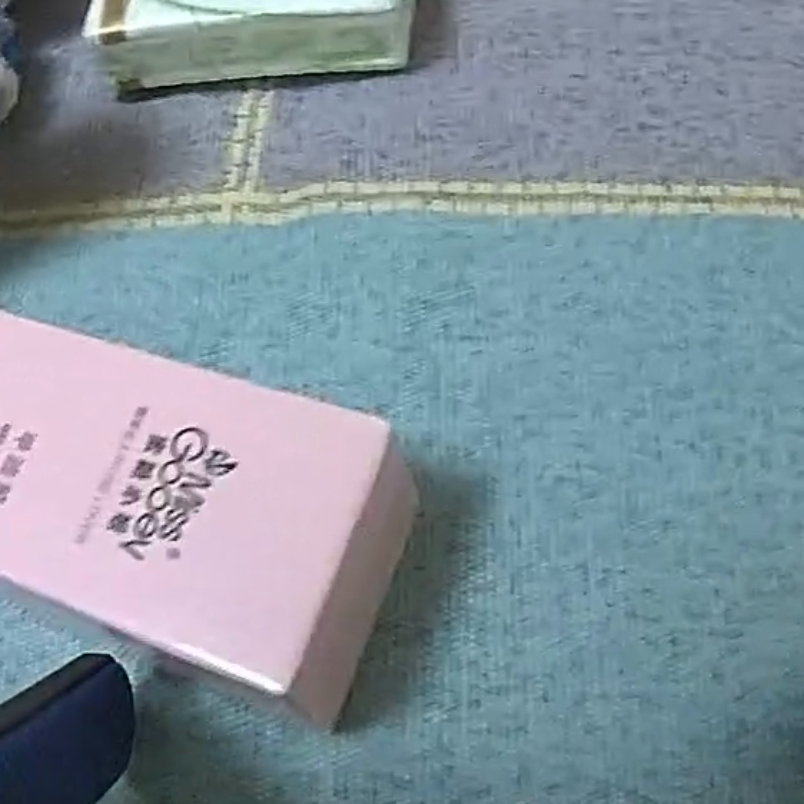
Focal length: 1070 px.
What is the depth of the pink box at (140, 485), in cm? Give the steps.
Real size ≈ 3.7 cm
Edges: (82, 614), (195, 366)
Apparent size = √((195 − 82)² + (614 − 366)²) = 273 px
Distance from the camera = focal length × real size ÷ apparent size = 1070 × 3.7 ÷ 273 = 14.5 cm
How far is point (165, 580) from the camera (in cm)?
13.1
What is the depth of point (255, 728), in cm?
15.1
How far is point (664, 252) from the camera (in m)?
0.184
